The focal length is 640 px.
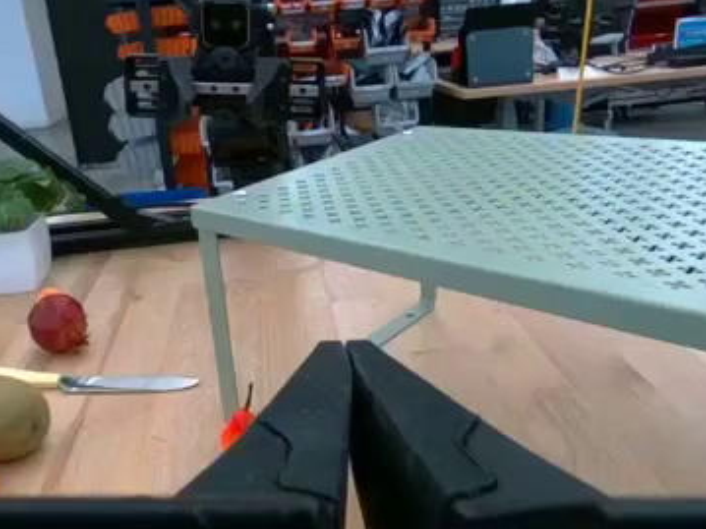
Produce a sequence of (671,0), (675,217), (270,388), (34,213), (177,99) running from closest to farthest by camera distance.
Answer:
(675,217)
(270,388)
(177,99)
(34,213)
(671,0)

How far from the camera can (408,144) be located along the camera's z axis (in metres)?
0.46

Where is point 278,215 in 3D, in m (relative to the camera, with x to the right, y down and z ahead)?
(-0.038, -0.025, 0.317)

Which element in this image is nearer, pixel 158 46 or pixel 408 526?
pixel 408 526

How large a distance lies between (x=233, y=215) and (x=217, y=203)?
0.03 m

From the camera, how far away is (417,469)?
68 mm

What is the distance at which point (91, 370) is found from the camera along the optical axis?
18.88 inches

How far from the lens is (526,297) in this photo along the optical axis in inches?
9.31

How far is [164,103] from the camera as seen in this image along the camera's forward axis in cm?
55.7

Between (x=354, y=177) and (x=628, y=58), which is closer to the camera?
(x=354, y=177)

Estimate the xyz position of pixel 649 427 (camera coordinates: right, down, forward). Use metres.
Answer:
(0.171, 0.095, 0.394)

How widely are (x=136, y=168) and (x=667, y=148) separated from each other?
2.68 metres

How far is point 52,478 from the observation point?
36.5 centimetres

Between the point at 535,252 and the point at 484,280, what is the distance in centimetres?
2.6

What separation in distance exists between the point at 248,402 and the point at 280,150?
0.37 m

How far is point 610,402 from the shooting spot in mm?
420

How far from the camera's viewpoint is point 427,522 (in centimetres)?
6.5

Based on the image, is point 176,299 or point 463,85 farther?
point 463,85

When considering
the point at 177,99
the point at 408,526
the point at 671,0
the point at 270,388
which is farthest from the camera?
the point at 671,0

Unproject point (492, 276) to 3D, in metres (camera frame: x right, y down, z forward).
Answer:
(0.050, 0.004, 0.241)

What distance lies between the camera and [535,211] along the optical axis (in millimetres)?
299

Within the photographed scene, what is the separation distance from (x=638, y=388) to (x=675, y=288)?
238 mm

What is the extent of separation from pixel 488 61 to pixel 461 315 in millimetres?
1935
